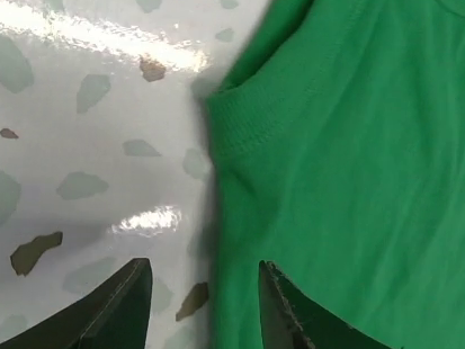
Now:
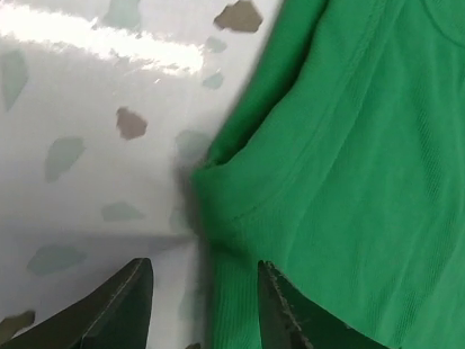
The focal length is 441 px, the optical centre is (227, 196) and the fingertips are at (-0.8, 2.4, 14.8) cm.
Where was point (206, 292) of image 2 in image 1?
[213, 228]
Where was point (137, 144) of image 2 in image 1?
[157, 85]
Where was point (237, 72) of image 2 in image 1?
[246, 26]
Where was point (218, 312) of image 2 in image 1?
[224, 237]
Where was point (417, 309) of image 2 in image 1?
[410, 269]
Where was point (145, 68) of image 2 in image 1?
[166, 17]
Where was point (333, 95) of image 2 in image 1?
[336, 40]
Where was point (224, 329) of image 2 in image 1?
[229, 252]
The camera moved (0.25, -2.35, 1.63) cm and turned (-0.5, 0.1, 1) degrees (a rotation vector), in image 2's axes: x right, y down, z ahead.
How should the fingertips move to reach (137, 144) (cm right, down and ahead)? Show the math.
In image 1: (157, 85)
Lens distortion: small
With the camera's turn undone = (157, 85) rotated by (0.5, -0.1, -1) degrees = (154, 82)
Shift in y = 82 - 144 = -62 px
Pixels from centre = 82 - 196 = -114 px
Depth = (focal length * move down - pixels from centre * move ahead) / shift = (441 * (-2.35) - (-114) * 1.63) / (-62) = (-1036.35 - (-185.82)) / (-62) = -850.53 / (-62) = 13.7 cm
Right of the camera = (x - centre x) * depth / focal length = (137 - 227) * 13.7 / 441 = -2.8 cm
Down from the camera = (y - centre y) * depth / focal length = (144 - 196) * 13.7 / 441 = -1.6 cm
From the fingertips = (right, down, depth) - fingertips = (-2.8, -1.6, 13.7) - (-0.8, 2.4, 14.8) = (-2.0, -4.0, -1.1) cm
Between the fingers? no
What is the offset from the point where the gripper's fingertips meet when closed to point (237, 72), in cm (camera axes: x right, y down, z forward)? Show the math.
In image 1: (246, 26)
Lens distortion: small
With the camera's turn undone = (246, 26) rotated by (0.5, -0.1, -1) degrees = (242, 21)
Shift in y = 21 - 72 = -51 px
Pixels from centre = 21 - 196 = -175 px
Depth = (focal length * move down - pixels from centre * move ahead) / shift = (441 * (-2.35) - (-175) * 1.63) / (-51) = (-1036.35 - (-285.25)) / (-51) = -751.1 / (-51) = 14.7 cm
Right of the camera = (x - centre x) * depth / focal length = (237 - 227) * 14.7 / 441 = 0.3 cm
Down from the camera = (y - centre y) * depth / focal length = (72 - 196) * 14.7 / 441 = -4.1 cm
From the fingertips = (right, down, depth) - fingertips = (0.3, -4.1, 14.7) - (-0.8, 2.4, 14.8) = (1.1, -6.5, -0.1) cm
Between the fingers? no
